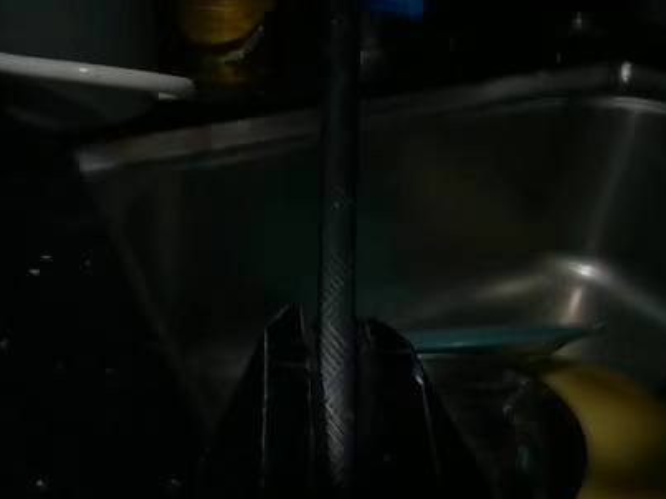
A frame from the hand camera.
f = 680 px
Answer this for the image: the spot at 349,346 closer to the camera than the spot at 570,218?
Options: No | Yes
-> Yes
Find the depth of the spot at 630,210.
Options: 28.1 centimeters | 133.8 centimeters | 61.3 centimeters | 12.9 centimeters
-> 61.3 centimeters
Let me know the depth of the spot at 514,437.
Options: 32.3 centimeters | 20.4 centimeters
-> 32.3 centimeters
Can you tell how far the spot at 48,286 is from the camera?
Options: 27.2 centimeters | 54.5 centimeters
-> 27.2 centimeters
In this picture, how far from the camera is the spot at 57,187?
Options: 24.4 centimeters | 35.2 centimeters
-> 35.2 centimeters
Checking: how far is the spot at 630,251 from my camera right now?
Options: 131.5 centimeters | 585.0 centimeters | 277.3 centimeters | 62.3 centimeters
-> 62.3 centimeters
